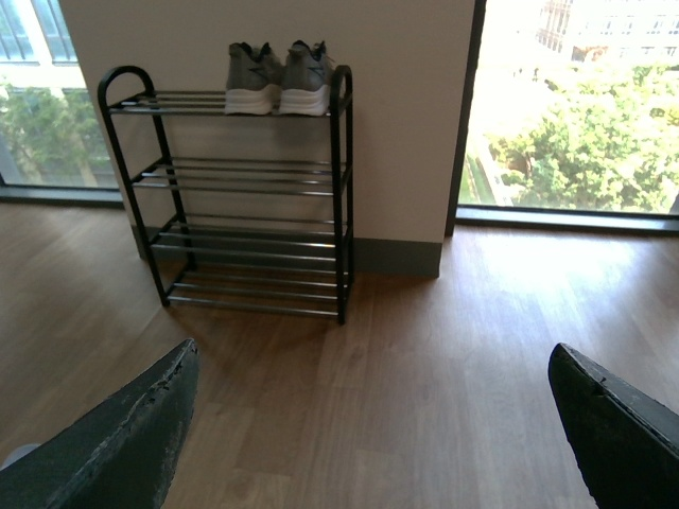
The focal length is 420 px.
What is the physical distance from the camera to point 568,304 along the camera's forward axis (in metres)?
1.045

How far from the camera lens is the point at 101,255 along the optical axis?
127.9 centimetres

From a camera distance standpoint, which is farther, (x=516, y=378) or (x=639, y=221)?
(x=639, y=221)

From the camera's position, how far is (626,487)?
77 mm

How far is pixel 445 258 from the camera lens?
1.218 metres

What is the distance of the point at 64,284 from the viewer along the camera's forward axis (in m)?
1.158

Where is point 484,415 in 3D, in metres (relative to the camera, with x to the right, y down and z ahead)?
(0.268, 0.289, 0.780)

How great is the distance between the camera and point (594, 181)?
127.1 centimetres

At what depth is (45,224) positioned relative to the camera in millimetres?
1440

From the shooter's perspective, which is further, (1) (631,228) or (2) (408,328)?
(1) (631,228)

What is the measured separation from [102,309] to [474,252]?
3.371ft

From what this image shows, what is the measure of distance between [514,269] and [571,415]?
116.5cm

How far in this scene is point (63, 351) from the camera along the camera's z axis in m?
0.949

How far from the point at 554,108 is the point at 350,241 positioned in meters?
0.704

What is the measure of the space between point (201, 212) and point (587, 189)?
115.0cm

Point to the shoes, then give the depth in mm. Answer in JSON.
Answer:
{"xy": [255, 83], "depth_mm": 785}

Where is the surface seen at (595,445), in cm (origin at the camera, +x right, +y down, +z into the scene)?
(5.1, 3.8, 8.4)

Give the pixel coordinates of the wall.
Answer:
(403,105)
